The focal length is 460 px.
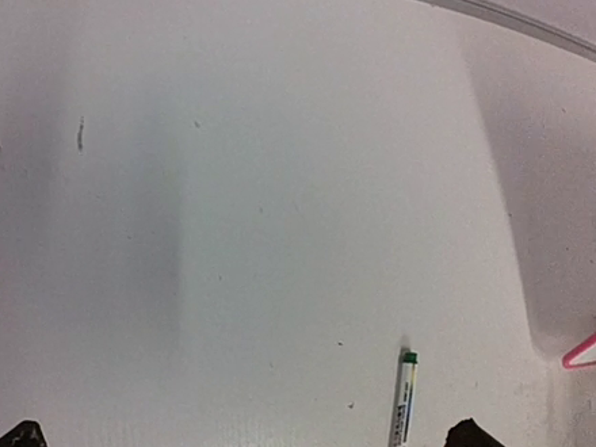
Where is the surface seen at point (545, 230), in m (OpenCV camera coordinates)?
(0.236, 0.008, 0.398)

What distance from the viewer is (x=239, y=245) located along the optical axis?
0.306 m

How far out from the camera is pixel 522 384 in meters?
0.345

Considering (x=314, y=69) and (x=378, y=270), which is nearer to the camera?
(x=378, y=270)

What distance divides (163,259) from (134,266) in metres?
0.019

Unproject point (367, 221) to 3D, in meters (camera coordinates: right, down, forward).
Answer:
(0.052, -0.001, 0.340)

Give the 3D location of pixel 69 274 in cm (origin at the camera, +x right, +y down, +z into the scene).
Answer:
(-14.4, 3.3, 26.6)

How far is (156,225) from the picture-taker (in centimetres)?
29.2

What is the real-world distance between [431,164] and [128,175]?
24.0 centimetres

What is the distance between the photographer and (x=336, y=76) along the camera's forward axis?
370 millimetres

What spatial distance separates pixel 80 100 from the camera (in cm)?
29.9

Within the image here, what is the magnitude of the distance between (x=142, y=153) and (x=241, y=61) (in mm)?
111

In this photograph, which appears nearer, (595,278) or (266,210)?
(266,210)

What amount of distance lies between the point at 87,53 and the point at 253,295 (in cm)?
22.1

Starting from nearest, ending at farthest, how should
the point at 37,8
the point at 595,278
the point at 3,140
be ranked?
the point at 3,140 → the point at 37,8 → the point at 595,278

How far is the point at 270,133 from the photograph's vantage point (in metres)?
0.336

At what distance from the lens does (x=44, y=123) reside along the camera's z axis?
0.286 metres

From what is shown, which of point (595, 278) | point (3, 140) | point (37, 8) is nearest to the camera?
point (3, 140)

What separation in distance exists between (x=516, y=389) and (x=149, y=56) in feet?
1.313

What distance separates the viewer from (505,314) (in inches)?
14.08

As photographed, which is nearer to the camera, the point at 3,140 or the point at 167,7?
the point at 3,140

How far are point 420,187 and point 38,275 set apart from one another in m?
0.290

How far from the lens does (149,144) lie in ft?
1.004
